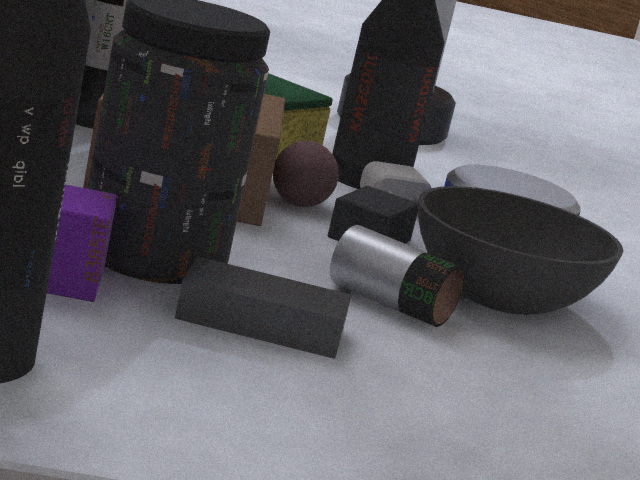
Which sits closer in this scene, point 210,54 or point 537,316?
point 210,54

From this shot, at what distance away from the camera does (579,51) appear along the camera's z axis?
1.689 m

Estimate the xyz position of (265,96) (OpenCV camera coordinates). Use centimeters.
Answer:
(-3.4, -8.9, 86.8)

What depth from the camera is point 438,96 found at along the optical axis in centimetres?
107.6

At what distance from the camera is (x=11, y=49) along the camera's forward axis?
497 millimetres

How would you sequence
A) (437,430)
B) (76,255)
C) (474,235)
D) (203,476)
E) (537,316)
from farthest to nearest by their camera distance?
(474,235)
(537,316)
(76,255)
(437,430)
(203,476)

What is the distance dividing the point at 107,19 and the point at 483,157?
327mm

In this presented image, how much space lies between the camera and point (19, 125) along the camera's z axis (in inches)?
19.99

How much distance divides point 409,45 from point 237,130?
24.8 cm

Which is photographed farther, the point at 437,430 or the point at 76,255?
the point at 76,255

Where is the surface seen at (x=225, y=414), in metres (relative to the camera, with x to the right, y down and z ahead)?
(-0.038, 0.070, 0.564)

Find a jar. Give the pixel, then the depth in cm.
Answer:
(178, 133), 65.1 cm

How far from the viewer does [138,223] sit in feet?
2.185

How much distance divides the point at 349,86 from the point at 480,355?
0.927 ft

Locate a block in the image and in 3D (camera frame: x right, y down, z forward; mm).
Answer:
(263,307), at (-26, 31, 638)

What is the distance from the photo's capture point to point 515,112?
1260 mm

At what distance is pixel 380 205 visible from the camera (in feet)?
2.629

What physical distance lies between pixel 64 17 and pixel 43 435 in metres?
0.152

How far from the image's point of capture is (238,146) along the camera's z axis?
2.199 feet
